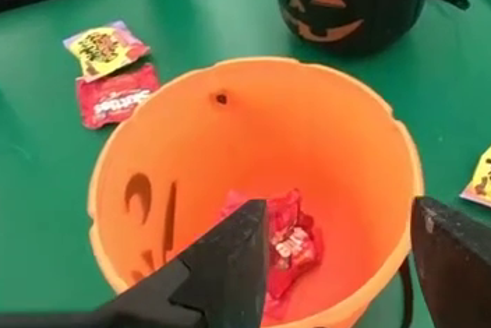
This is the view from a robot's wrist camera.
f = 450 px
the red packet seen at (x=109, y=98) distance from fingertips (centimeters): 40.8
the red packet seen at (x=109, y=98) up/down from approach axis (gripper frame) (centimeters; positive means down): 5.8
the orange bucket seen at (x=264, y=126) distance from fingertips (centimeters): 21.9
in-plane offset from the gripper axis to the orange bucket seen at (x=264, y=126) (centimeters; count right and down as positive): -3.2, 4.3
